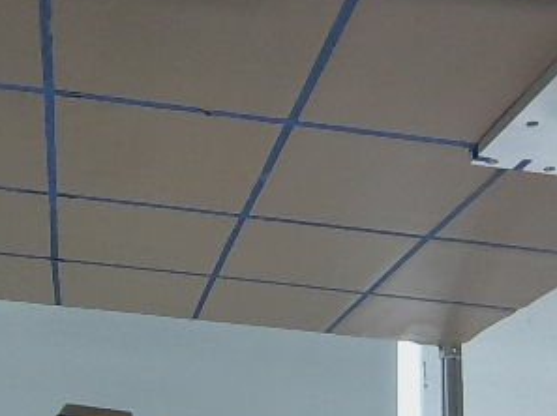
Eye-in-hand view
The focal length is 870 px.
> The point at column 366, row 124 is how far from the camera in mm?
approx. 891 mm
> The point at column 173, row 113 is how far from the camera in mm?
approx. 872 mm
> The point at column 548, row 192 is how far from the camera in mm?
approx. 1025 mm
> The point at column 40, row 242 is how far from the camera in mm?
approx. 1204 mm
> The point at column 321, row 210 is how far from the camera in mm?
approx. 1081 mm
